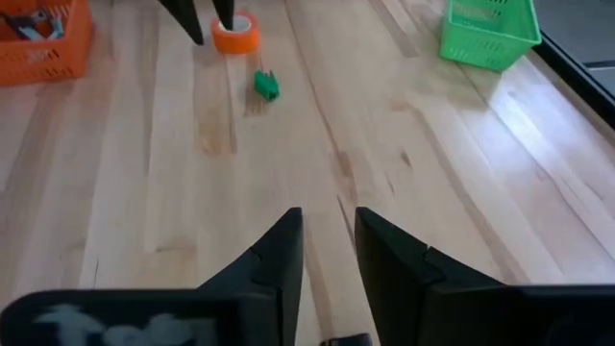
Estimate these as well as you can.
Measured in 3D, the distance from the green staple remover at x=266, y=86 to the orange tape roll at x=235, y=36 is 3.7 inches.
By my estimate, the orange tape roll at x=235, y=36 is 15.6 inches from the camera.
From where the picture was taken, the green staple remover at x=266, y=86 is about 14.1 inches away.
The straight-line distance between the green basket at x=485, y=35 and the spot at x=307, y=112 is 9.7 inches.
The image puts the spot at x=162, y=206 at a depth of 11.1 inches.
